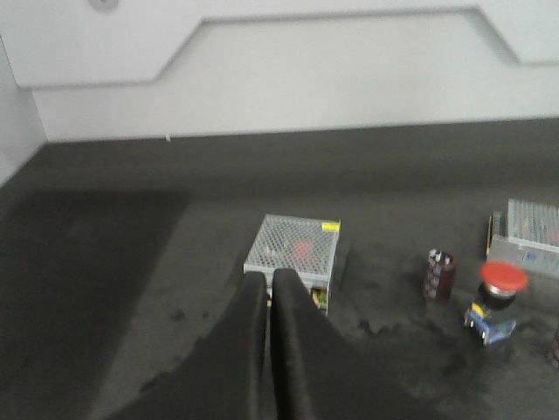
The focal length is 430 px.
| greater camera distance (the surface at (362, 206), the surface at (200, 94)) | the surface at (200, 94) |
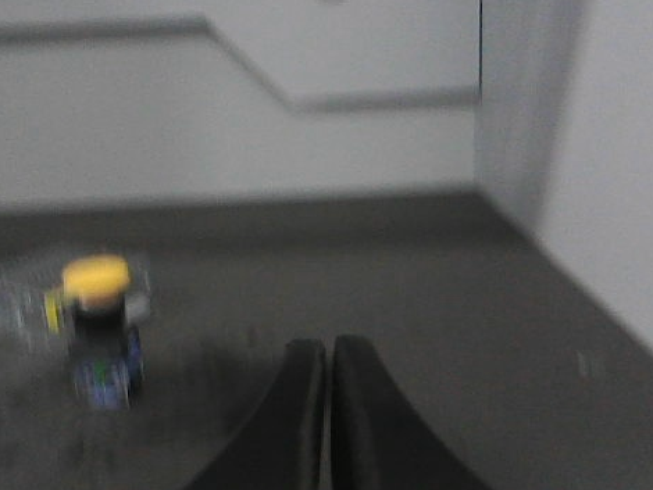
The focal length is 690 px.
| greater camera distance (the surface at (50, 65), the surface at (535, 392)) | the surface at (50, 65) |
